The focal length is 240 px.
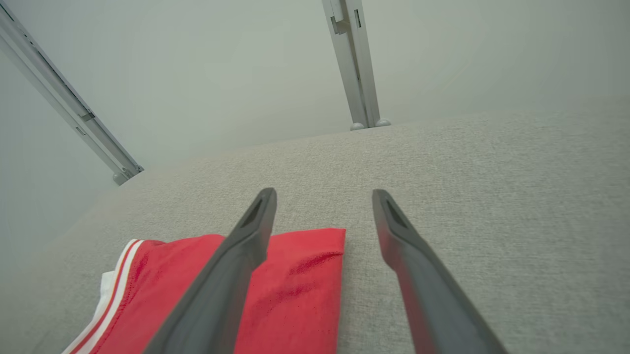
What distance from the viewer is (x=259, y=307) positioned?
0.500ft

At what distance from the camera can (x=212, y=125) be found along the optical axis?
0.82 metres

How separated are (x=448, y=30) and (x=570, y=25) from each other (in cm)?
21.7

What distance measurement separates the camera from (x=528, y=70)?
0.49m

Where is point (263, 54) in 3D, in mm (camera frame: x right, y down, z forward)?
(-133, -315, 631)

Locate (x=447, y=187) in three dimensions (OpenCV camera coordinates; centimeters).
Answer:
(12.2, 1.1, 22.1)

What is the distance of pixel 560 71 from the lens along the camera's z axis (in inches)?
18.59

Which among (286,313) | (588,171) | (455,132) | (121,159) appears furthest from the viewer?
(121,159)

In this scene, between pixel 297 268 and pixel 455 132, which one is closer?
pixel 297 268

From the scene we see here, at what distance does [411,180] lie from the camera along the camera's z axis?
244 mm

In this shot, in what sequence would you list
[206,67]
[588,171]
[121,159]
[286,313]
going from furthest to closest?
[121,159] → [206,67] → [588,171] → [286,313]

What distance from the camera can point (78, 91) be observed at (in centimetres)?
89.1

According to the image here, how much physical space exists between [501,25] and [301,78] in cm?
44.1

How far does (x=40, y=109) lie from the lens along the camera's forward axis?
813 millimetres

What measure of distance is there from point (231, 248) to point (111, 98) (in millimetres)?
1106

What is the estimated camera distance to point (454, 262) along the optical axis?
167 millimetres

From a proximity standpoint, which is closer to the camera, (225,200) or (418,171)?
(418,171)

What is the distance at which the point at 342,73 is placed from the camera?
0.61m

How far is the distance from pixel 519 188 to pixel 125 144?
1265 mm

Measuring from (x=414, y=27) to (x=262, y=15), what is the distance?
347mm

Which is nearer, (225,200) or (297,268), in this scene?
(297,268)

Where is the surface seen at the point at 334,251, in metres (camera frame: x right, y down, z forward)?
(0.015, 0.056, 0.177)

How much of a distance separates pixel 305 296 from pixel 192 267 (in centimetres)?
11.2
